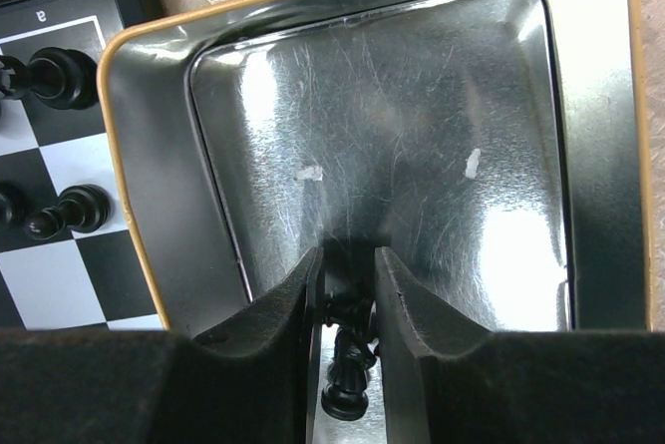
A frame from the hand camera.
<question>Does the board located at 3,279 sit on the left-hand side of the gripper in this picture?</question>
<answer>yep</answer>
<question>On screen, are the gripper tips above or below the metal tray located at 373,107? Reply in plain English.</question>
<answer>The gripper tips appear below the metal tray located at 373,107 in the shot.</answer>
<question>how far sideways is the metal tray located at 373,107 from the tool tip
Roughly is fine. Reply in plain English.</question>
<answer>8 mm to the right to line up with the metal tray located at 373,107.</answer>
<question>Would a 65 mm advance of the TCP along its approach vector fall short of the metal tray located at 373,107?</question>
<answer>nope</answer>
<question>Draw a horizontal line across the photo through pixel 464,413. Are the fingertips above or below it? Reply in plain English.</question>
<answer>In the photo, the fingertips are above pixel 464,413.</answer>
